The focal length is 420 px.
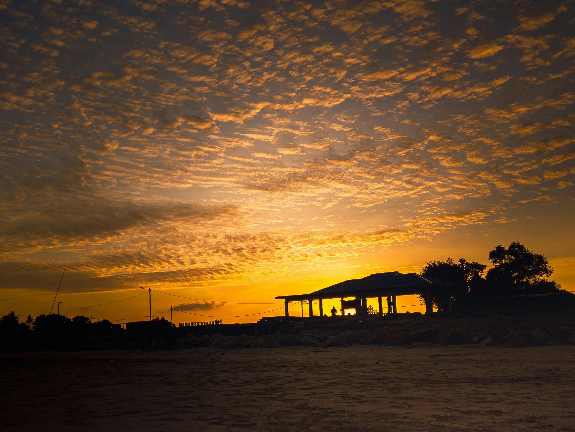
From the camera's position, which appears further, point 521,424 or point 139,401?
point 139,401

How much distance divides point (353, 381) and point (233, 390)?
2742mm

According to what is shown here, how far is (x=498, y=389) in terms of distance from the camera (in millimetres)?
7930

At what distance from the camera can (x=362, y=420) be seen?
221 inches

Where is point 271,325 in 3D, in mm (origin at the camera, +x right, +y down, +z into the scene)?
(-1498, 10203, 39155)

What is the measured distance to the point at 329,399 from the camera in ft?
24.0

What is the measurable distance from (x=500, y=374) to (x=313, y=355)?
10.2 meters

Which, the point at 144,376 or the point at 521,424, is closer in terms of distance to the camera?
the point at 521,424

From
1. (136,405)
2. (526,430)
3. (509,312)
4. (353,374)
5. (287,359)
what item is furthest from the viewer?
(509,312)

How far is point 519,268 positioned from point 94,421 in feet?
217

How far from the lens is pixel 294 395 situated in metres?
7.95

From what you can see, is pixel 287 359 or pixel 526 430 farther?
pixel 287 359

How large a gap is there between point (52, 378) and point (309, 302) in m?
34.6

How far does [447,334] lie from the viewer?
22904 millimetres

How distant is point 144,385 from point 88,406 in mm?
2949

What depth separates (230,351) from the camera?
990 inches

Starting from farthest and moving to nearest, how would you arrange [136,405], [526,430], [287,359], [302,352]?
1. [302,352]
2. [287,359]
3. [136,405]
4. [526,430]

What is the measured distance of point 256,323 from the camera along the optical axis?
40284 millimetres

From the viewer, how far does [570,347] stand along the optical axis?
17441 millimetres

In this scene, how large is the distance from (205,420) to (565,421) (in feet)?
15.4

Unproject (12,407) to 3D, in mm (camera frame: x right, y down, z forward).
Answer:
(-4895, 3415, 7549)

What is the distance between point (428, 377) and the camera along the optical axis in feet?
32.4

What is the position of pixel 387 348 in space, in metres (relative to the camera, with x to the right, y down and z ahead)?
(5.11, 6.76, 21.59)
